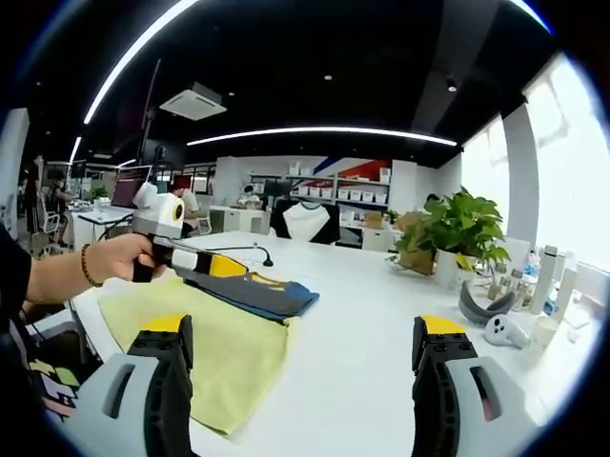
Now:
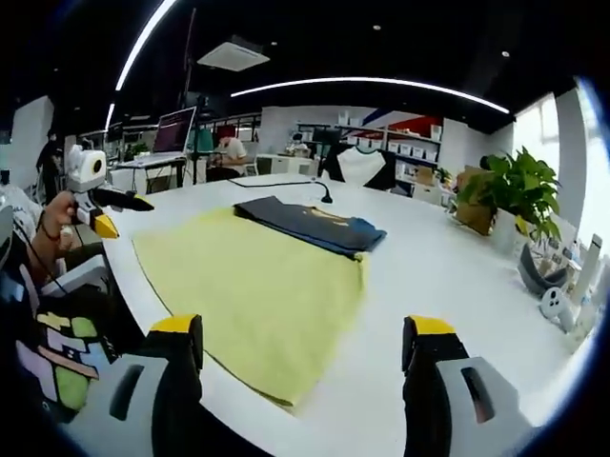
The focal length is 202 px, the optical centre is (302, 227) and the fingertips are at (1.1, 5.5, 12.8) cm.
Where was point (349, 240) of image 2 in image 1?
[281, 306]
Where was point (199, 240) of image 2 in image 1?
[154, 308]
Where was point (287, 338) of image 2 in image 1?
[223, 388]
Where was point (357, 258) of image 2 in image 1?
[286, 324]
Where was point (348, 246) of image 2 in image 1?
[279, 312]
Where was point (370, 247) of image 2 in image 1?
[300, 311]
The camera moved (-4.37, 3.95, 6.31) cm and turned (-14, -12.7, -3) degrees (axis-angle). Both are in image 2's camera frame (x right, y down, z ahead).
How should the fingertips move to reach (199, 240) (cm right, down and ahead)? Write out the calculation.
Match in image 1: (154, 308)
Lens distortion: too large to triangulate
Depth by eye ≈ 31.4 cm
Right of the camera ≈ -17.6 cm
Down from the camera ≈ 2.1 cm
Offset = (right, down, depth) - fingertips = (-17.6, 2.1, 31.4) - (1.1, 5.5, 12.8) = (-18.7, -3.4, 18.6) cm
Would the fingertips close on that exact spot? no
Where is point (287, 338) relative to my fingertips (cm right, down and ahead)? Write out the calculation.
Match in image 1: (223, 388)
Lens distortion: too large to triangulate
Depth by eye ≈ 16.1 cm
Right of the camera ≈ -1.3 cm
Down from the camera ≈ 9.9 cm
Offset = (right, down, depth) - fingertips = (-1.3, 9.9, 16.1) - (1.1, 5.5, 12.8) = (-2.4, 4.4, 3.3) cm
Would the fingertips close on that exact spot? no
